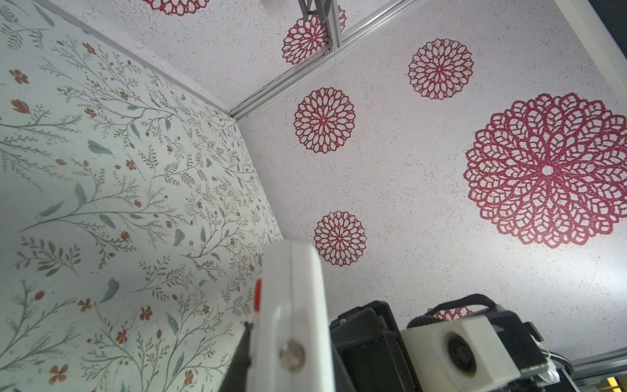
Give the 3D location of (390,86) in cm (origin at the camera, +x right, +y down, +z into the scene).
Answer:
(23.3, -32.2, 80.1)

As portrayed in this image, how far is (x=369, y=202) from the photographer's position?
821 mm

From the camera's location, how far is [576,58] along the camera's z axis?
2.356 feet

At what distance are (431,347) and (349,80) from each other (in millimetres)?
786

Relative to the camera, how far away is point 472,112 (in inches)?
30.06

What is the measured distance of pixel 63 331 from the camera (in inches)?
7.98

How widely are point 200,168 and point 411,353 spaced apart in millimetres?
484

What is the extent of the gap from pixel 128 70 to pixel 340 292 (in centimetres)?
79.2

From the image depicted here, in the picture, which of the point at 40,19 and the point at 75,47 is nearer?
the point at 40,19

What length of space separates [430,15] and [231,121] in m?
0.68

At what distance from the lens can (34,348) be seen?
0.18 metres

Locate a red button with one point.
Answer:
(258, 293)

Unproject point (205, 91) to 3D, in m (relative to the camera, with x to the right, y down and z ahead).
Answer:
(-0.331, -0.295, 0.715)

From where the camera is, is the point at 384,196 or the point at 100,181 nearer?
the point at 100,181

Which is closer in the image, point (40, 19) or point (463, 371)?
point (463, 371)

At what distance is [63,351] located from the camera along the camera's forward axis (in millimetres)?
198

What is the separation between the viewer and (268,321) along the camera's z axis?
0.179 ft

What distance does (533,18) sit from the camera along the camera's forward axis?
73.2 centimetres
